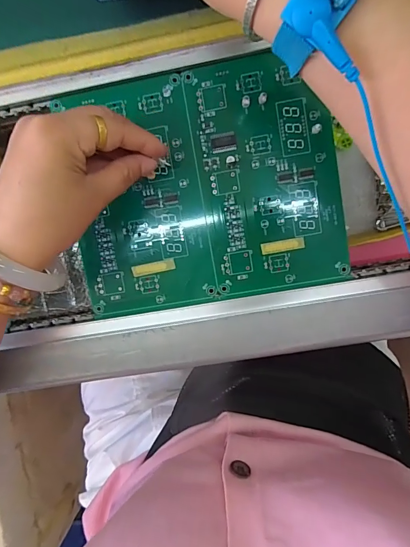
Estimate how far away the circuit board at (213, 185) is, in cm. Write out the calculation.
Opposite edges: (78, 244), (341, 196)
Real span ≈ 20.2 cm
Apparent span = √((341 - 78)² + (244 - 196)²) = 267 px
Focal length ≈ 370 px
Distance from the camera = focal length · real span / apparent span = 370 · 20.2 / 267 = 28.0 cm
